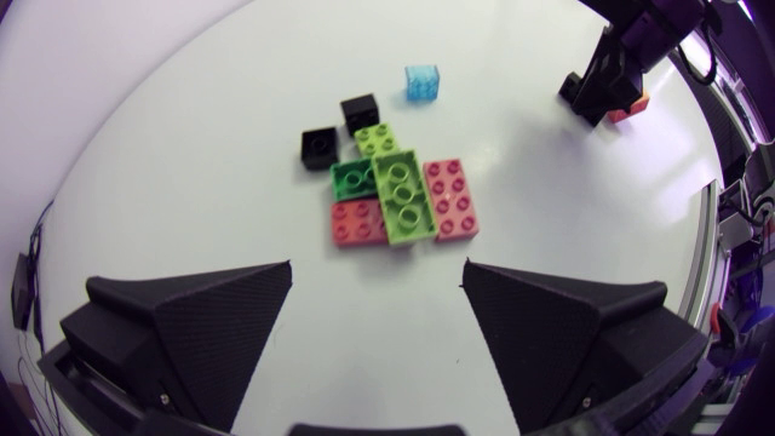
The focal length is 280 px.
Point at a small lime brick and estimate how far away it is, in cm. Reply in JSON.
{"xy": [377, 138], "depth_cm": 22.8}
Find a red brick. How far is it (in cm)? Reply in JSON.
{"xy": [359, 223], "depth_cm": 20.0}
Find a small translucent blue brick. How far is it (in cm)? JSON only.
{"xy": [422, 82], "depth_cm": 24.6}
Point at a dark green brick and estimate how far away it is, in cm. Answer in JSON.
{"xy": [352, 179], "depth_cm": 21.7}
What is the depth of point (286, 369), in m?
0.176
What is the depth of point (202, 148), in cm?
27.1
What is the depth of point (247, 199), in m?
0.238
